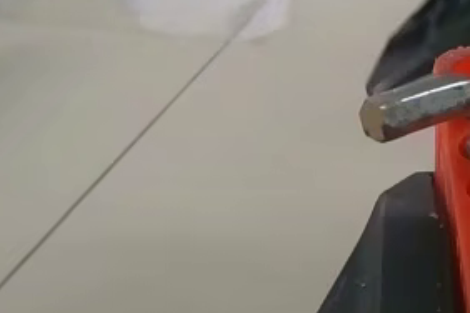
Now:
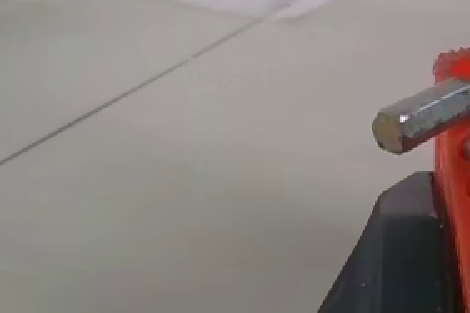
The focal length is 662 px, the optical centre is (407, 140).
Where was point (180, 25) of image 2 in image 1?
[159, 57]
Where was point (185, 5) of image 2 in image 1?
[155, 33]
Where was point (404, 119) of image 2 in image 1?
moved
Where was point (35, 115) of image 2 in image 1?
[68, 171]
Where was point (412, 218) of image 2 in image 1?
on the gripper
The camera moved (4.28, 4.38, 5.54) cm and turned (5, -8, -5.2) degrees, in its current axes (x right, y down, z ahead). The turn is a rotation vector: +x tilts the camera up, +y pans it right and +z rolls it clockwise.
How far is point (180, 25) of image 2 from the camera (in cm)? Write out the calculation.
Same point in image 1: (159, 57)
Lens distortion: small
With the camera's turn undone = (159, 57) rotated by (-5, 8, 5.2) degrees = (267, 100)
Parallax in x = 267 - 180 = 87 px
Pixels from centre = 267 - 407 = -140 px
Depth = (focal length * move right - pixels from centre * move ahead) / parallax = (662 * 4.28 - (-140) * 5.54) / 87 = (2833.36 - (-775.6)) / 87 = 3608.96 / 87 = 41.5 cm
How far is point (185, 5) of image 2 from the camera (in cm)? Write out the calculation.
Same point in image 1: (155, 33)
Lens distortion: small
With the camera's turn undone = (155, 33) rotated by (-5, 8, 5.2) degrees = (266, 78)
Parallax in x = 266 - 185 = 81 px
Pixels from centre = 266 - 407 = -141 px
Depth = (focal length * move right - pixels from centre * move ahead) / parallax = (662 * 4.28 - (-141) * 5.54) / 81 = (2833.36 - (-781.14)) / 81 = 3614.5 / 81 = 44.6 cm
